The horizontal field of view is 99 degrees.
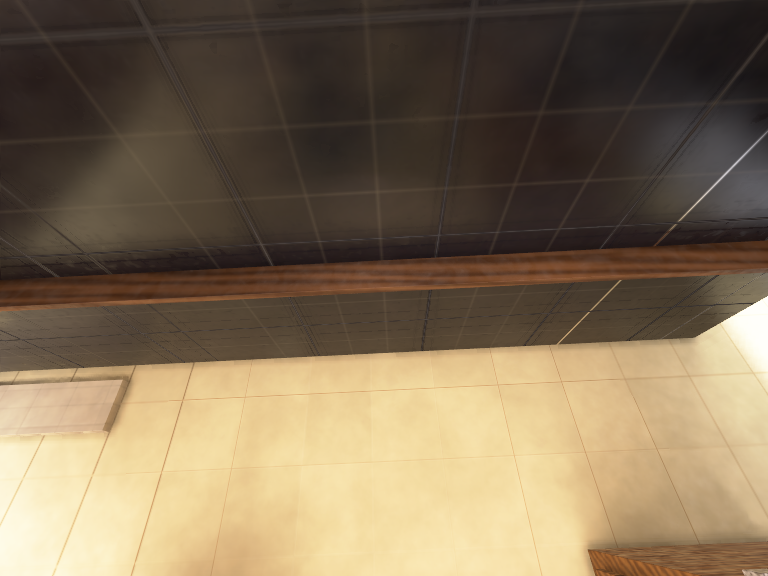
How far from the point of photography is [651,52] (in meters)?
0.67

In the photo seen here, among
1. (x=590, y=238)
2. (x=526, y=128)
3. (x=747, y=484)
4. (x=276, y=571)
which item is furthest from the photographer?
(x=747, y=484)

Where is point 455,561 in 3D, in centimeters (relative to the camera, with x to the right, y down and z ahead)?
(30.6, 117.2, 141.0)

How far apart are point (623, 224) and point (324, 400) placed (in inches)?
61.65

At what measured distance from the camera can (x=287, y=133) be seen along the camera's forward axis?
78.9 cm

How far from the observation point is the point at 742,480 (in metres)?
1.53

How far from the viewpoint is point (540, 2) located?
599 millimetres

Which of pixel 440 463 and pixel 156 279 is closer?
pixel 156 279

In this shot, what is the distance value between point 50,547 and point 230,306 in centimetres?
137.5

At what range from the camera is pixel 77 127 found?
0.76 metres

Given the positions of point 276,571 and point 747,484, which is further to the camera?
point 747,484

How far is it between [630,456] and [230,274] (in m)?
2.00

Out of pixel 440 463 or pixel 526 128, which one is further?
pixel 440 463

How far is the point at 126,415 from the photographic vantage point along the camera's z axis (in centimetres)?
179.8

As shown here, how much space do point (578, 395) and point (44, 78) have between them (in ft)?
7.52

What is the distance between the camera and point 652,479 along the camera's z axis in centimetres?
154.9

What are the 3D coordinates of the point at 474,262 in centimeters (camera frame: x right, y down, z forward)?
(32.7, -9.2, 119.0)

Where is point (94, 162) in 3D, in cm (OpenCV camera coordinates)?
(-73.4, -31.8, 83.4)

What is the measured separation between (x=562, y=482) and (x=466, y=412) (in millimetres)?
518

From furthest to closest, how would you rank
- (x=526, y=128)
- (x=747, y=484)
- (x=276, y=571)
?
1. (x=747, y=484)
2. (x=276, y=571)
3. (x=526, y=128)

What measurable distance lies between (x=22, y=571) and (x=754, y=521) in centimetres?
322.4

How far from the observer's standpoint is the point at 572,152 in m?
0.86

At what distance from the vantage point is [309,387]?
1847 millimetres
